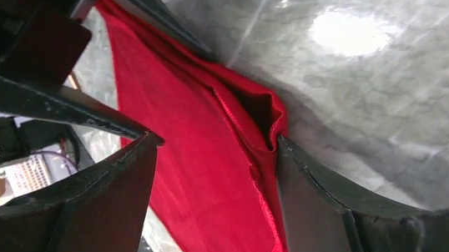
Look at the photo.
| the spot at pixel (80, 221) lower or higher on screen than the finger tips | Lower |
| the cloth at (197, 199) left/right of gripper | Left |
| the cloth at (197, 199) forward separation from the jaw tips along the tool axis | 1.2 inches |
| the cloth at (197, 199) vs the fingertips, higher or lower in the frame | Lower |
